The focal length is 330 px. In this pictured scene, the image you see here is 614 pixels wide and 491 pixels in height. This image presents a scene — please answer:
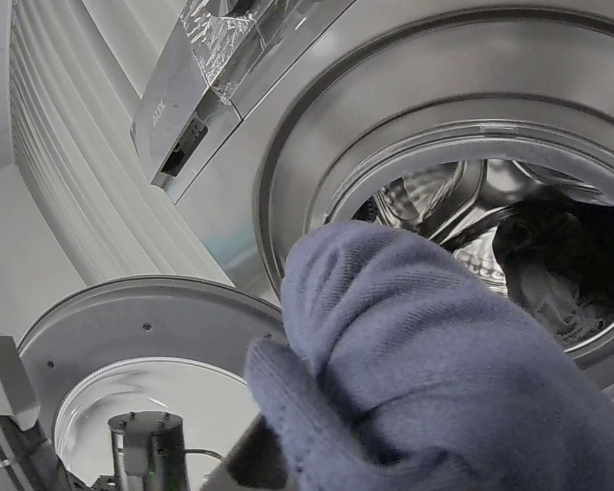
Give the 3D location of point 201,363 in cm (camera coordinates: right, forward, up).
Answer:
(-11.3, 35.1, -12.9)

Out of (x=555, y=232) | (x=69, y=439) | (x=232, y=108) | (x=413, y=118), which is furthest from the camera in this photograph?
(x=555, y=232)

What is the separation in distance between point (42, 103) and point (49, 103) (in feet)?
0.635

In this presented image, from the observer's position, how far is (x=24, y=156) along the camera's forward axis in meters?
2.957

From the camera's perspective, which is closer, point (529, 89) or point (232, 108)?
point (529, 89)

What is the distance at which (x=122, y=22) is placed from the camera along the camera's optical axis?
39.11 inches

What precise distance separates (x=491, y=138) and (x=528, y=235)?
0.310m

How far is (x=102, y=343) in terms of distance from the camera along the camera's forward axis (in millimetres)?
329

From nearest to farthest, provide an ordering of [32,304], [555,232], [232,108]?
[232,108]
[555,232]
[32,304]

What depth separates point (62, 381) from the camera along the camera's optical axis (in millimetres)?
322

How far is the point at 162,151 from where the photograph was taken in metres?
0.354

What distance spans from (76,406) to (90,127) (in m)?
1.715

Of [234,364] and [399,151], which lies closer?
[399,151]

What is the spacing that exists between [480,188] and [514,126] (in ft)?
1.102

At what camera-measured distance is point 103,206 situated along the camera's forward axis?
1965 mm

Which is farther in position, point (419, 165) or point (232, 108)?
point (232, 108)

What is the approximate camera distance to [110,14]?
100.7 cm

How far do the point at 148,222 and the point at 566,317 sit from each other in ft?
5.744

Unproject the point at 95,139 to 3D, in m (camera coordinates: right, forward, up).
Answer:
(-1.159, 1.580, 0.532)

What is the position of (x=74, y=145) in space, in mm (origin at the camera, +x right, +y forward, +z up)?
(-1489, 1810, 576)

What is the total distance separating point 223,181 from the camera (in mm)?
334

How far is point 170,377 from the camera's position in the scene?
1.120 ft

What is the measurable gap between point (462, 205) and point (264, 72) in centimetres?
40.7
